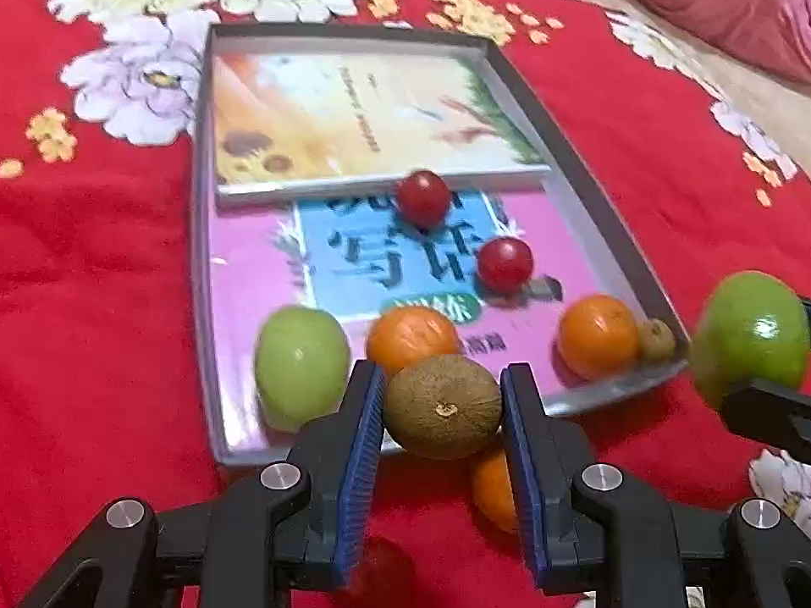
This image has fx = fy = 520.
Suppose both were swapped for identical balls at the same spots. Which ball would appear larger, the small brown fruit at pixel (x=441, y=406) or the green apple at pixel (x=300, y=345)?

the small brown fruit

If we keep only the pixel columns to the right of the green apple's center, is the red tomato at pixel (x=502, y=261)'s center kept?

yes

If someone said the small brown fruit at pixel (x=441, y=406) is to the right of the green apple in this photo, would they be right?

yes

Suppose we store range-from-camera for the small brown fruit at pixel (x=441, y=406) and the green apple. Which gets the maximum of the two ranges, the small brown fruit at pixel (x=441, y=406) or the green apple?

the green apple

